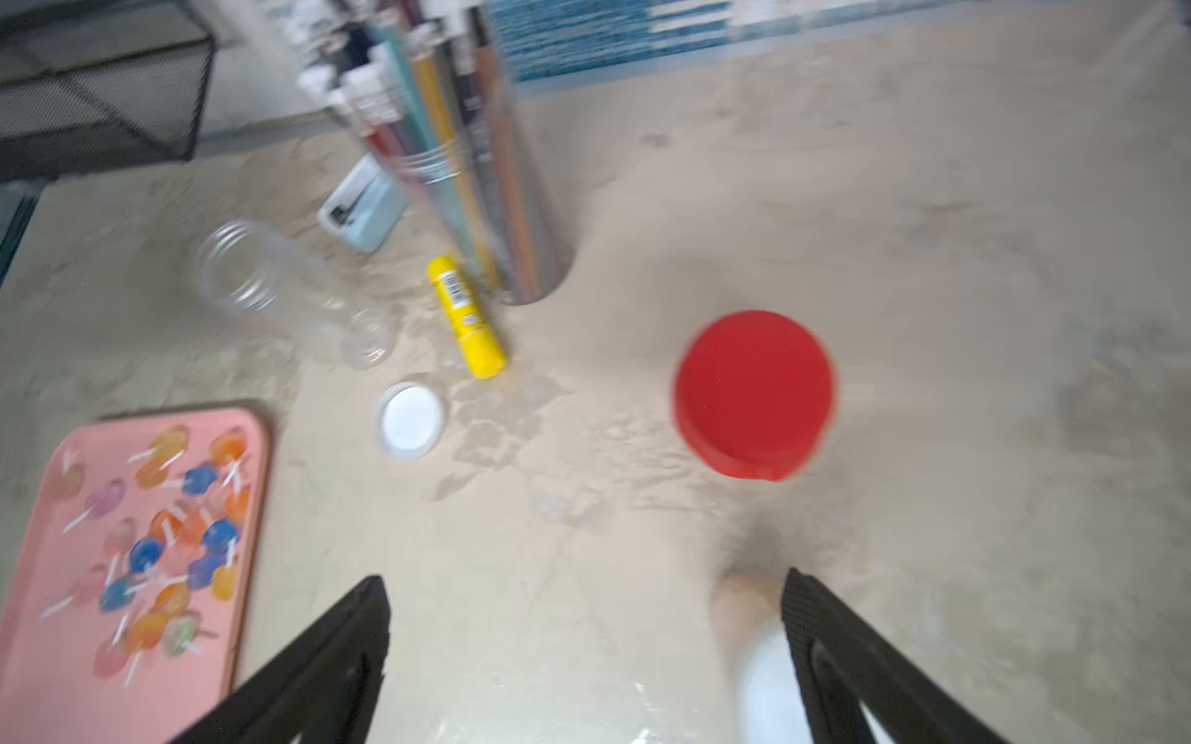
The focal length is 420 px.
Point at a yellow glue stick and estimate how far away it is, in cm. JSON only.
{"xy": [481, 349], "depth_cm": 30.8}
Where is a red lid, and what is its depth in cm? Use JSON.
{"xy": [754, 385], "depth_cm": 18.7}
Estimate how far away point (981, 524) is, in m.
0.241
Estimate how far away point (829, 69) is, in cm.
34.8
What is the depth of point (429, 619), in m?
0.284
